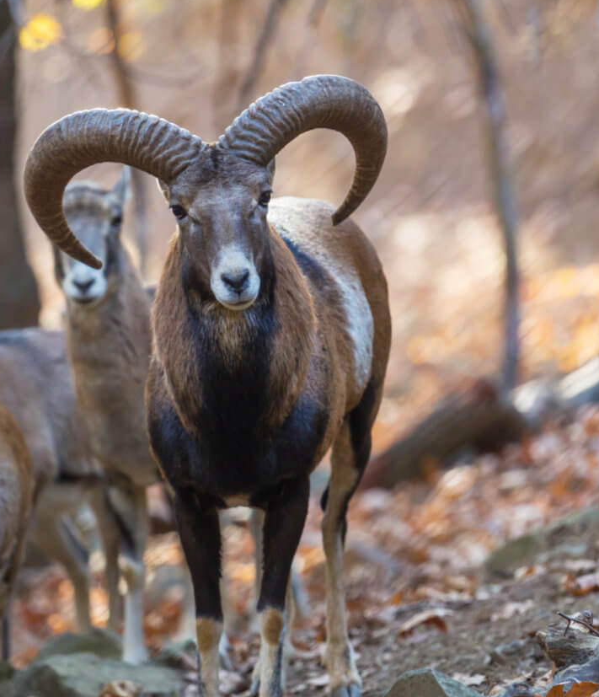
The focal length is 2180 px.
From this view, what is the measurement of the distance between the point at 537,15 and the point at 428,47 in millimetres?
30484

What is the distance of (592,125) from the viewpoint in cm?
4110

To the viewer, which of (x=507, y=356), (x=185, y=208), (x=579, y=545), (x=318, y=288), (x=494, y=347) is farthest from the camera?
(x=494, y=347)

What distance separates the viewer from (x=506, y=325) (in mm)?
28738

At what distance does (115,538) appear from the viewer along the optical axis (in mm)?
18047

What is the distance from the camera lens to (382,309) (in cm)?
1330

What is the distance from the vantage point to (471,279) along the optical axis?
129ft

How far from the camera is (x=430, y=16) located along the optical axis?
1862 inches

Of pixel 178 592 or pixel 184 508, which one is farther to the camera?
pixel 178 592

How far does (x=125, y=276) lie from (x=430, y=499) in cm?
841

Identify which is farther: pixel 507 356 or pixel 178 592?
pixel 507 356

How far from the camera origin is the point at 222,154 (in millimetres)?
9873

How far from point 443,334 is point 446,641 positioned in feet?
81.4

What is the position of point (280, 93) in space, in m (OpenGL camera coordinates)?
(-0.09, 1.19, -10.19)

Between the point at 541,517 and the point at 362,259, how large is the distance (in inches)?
299

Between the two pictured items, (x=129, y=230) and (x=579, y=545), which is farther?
(x=129, y=230)

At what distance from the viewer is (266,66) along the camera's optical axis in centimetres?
5074

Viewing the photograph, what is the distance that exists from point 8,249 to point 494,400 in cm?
602

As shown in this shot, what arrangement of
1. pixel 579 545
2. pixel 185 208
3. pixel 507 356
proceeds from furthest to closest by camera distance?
pixel 507 356
pixel 579 545
pixel 185 208

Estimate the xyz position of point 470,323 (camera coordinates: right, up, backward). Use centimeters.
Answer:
(289, 43, -3688)

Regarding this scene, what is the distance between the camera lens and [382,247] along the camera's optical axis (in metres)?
43.2

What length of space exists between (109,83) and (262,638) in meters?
44.9

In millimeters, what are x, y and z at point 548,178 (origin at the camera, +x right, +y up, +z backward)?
(4684, 3197, -40940)
